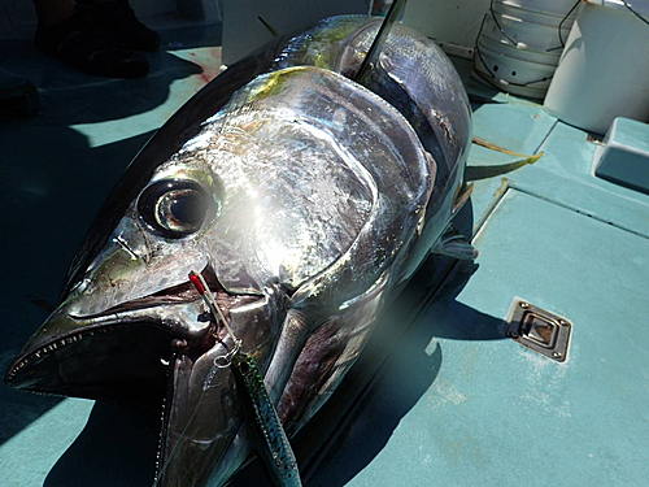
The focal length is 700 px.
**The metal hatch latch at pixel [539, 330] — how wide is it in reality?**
about 67 mm

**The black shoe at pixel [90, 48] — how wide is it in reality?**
about 118 mm

